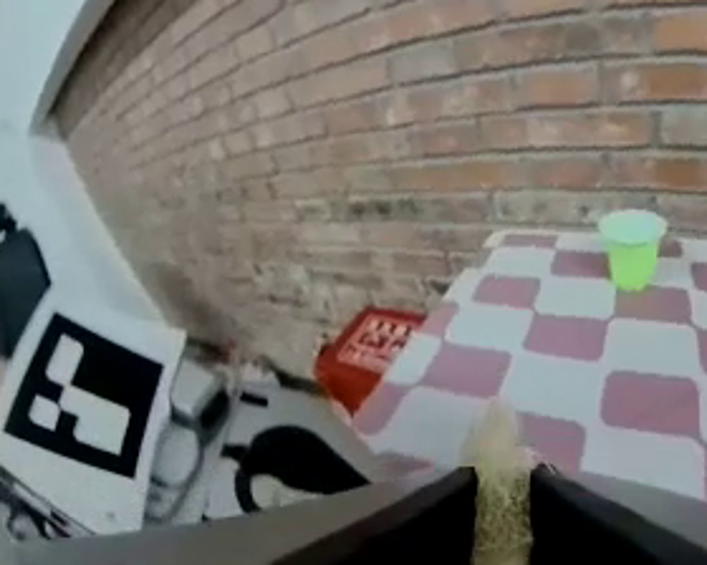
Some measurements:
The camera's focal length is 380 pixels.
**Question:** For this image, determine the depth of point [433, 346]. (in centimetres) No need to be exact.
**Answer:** 42 centimetres.

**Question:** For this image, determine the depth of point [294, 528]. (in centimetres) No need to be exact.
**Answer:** 7 centimetres.

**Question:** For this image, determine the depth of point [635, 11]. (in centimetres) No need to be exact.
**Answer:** 30 centimetres.

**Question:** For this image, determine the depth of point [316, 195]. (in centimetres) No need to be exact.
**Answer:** 85 centimetres.

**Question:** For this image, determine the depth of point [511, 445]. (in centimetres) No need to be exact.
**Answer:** 10 centimetres.

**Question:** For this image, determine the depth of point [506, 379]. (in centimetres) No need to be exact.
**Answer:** 34 centimetres.

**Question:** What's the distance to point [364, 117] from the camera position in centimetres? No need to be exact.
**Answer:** 65 centimetres.

